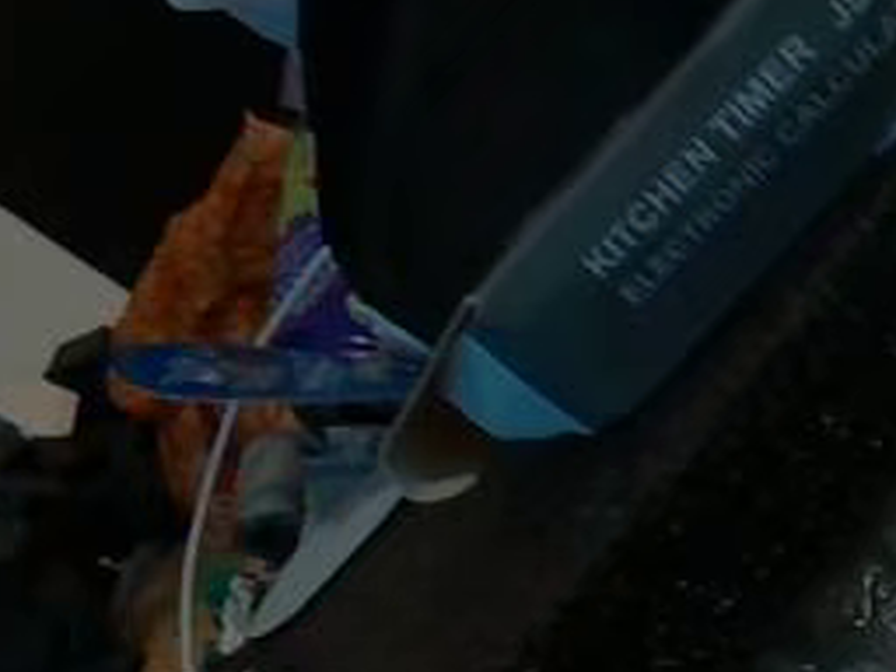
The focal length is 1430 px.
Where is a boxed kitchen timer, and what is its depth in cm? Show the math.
Pixel: (803, 103)
Endpoints: (702, 44), (851, 175)
Size in pixels = √((851 − 702)² + (175 − 44)²) = 198 px
Real size ≈ 2.1 cm
Depth = focal length × real size ÷ size in pixels = 1430 × 2.1 ÷ 198 = 15.2 cm
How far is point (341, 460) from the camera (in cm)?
45.1
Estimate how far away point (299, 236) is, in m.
0.486
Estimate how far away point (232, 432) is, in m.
0.505
